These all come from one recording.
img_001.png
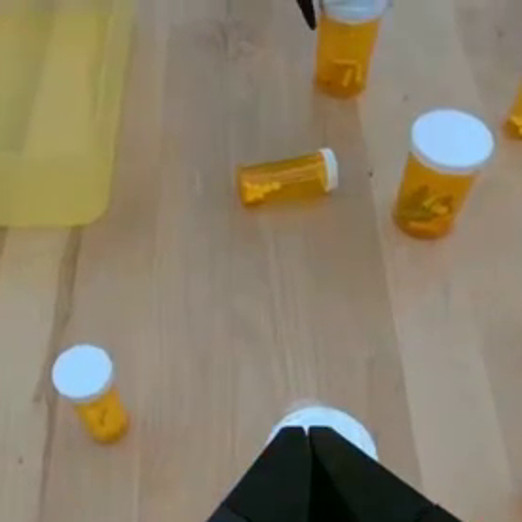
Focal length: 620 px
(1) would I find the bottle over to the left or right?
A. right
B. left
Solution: A. right
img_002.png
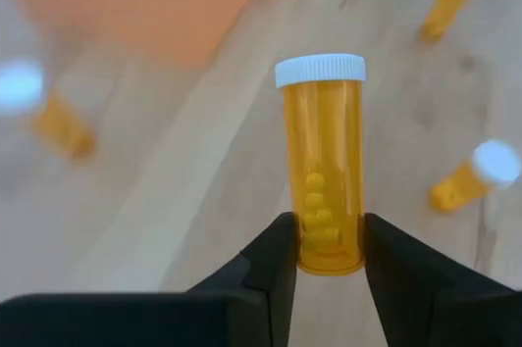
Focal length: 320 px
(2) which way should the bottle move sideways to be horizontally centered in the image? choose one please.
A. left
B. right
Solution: A. left
